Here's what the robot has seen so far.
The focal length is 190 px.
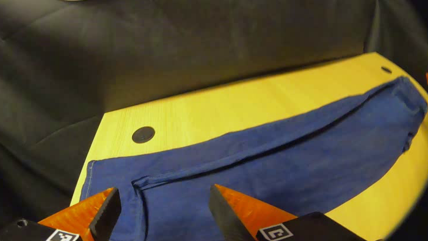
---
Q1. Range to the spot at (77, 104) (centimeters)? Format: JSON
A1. {"result_cm": 28.6}

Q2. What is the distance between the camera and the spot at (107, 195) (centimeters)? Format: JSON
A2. {"result_cm": 10.9}

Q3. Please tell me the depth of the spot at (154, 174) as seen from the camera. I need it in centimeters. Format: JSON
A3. {"result_cm": 22.9}

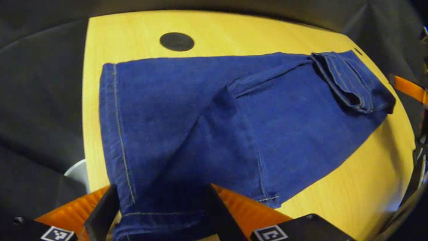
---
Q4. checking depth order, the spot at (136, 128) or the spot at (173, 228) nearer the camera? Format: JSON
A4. {"result": "spot at (173, 228)"}

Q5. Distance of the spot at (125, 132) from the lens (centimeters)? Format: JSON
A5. {"result_cm": 15.3}

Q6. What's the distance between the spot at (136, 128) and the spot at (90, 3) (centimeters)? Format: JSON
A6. {"result_cm": 24.4}

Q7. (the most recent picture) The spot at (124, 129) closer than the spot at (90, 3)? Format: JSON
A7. {"result": true}

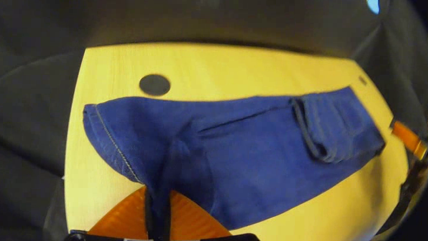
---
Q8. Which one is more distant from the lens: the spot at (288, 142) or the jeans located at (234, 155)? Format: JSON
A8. {"result": "spot at (288, 142)"}

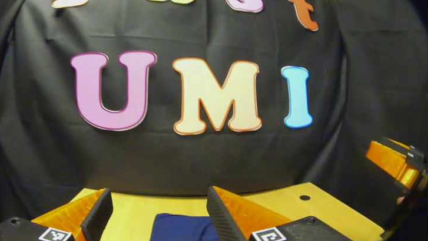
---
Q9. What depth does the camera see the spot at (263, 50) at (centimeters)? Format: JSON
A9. {"result_cm": 50.6}

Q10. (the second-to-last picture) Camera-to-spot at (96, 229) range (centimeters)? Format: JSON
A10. {"result_cm": 6.4}

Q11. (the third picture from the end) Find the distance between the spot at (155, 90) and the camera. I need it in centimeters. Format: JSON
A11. {"result_cm": 18.5}

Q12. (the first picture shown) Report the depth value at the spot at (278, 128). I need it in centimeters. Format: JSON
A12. {"result_cm": 28.5}

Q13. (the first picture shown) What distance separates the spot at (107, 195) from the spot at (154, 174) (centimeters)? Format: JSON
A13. {"result_cm": 12.2}

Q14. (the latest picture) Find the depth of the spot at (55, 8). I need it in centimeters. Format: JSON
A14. {"result_cm": 31.6}

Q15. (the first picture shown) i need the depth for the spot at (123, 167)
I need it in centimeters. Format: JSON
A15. {"result_cm": 24.8}

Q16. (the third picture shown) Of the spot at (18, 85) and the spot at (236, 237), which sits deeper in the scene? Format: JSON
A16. {"result": "spot at (18, 85)"}

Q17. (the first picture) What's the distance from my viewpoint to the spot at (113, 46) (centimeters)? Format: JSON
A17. {"result_cm": 22.5}

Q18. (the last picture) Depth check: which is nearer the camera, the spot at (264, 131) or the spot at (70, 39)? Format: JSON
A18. {"result": "spot at (70, 39)"}

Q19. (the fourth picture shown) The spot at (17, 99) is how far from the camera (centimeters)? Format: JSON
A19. {"result_cm": 33.3}

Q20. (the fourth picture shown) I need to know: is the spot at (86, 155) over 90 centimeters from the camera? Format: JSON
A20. {"result": false}

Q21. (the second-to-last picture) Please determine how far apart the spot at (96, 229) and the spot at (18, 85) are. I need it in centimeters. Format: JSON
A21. {"result_cm": 38.6}

